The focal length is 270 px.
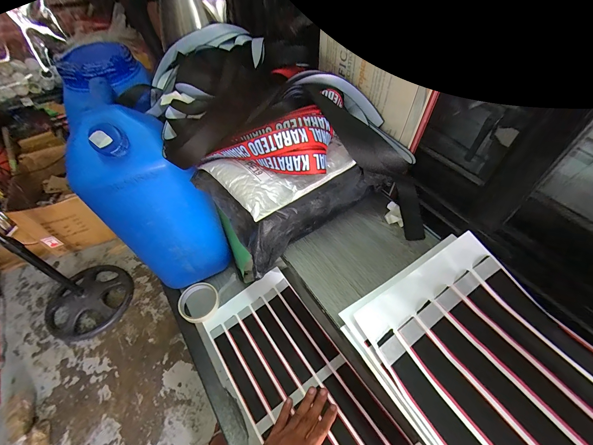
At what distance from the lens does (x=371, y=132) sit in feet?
1.110

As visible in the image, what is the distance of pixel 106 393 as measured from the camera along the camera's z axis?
1.218 meters

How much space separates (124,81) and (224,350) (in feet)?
1.791

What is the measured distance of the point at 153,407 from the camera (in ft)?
3.851

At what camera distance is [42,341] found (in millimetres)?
1358

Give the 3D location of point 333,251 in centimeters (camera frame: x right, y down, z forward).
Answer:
(5.2, 4.1, 38.5)

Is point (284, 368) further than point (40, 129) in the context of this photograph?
No

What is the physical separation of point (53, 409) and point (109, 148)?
4.802 ft

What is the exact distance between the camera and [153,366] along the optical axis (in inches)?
49.95

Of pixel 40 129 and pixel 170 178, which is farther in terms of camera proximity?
pixel 40 129

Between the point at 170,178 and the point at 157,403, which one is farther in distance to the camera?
the point at 157,403

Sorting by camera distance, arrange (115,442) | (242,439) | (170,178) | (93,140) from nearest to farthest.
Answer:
(93,140), (170,178), (242,439), (115,442)

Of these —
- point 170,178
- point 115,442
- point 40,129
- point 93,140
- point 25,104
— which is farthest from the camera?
point 40,129

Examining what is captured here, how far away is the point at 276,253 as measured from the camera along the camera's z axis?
357 mm

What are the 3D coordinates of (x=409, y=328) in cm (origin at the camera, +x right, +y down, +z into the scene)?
(12.2, 11.5, 29.4)

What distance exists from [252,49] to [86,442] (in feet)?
5.135

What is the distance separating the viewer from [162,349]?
51.66 inches

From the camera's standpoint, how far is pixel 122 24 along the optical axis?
1.109 meters

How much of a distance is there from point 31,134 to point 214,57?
184.4 cm

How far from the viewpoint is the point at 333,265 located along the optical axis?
0.369m

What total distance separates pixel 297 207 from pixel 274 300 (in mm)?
368

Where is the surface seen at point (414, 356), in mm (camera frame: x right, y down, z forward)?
(121, 137, 277)

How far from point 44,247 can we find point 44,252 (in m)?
0.029
